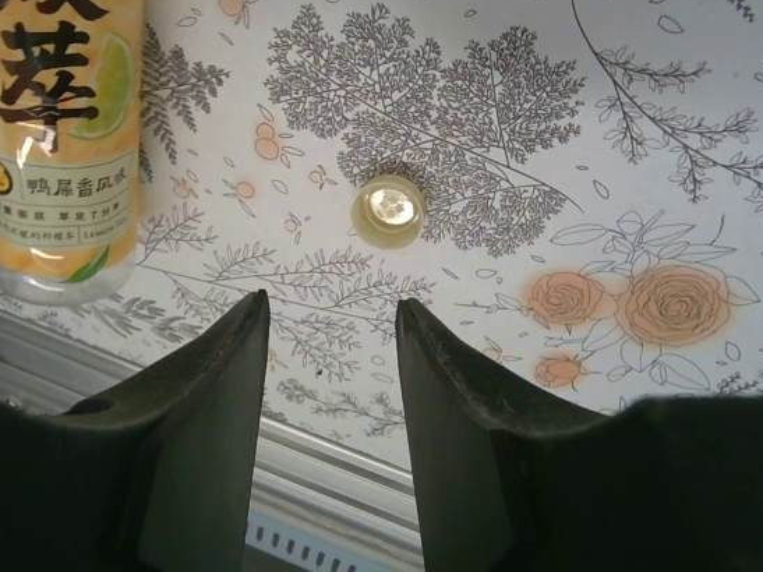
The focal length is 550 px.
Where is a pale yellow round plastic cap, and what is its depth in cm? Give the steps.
Location: (388, 205)
Opposite edges: (352, 211), (424, 211)
Size in pixels = 424 - 352 = 72 px
Actual size ≈ 3.0 cm
Distance = focal length * actual size / size in pixels = 550 * 3.0 / 72 = 22.9 cm
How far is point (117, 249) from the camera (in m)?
0.24
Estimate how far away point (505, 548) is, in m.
0.06
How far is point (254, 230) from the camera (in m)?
0.26
